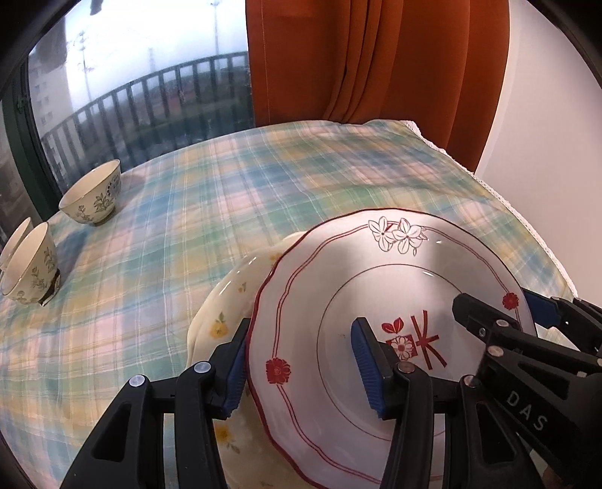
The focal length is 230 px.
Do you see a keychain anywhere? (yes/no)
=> No
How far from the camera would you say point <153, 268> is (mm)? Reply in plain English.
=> It's about 205 mm away.
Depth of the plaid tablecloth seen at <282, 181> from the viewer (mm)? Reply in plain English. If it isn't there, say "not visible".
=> That's 302 mm.
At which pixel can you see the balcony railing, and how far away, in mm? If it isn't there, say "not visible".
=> <151, 98>, 380 mm
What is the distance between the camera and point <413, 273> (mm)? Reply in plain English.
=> Its depth is about 143 mm.
